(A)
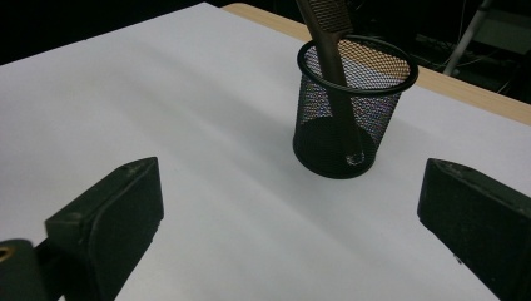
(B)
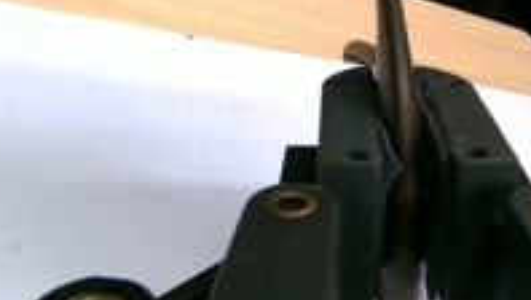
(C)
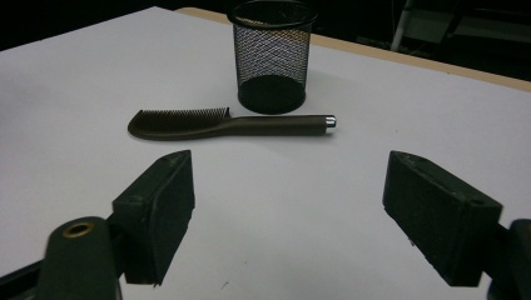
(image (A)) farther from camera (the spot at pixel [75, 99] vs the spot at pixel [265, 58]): the spot at pixel [265, 58]
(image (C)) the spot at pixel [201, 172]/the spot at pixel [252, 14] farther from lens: the spot at pixel [252, 14]
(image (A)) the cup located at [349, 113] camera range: 19.8 cm
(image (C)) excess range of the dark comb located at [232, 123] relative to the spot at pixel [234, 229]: 7.3 cm
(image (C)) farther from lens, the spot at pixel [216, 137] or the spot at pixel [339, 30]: the spot at pixel [339, 30]
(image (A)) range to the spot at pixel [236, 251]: 20.4 cm
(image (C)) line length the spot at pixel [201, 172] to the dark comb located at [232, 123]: 6.1 cm
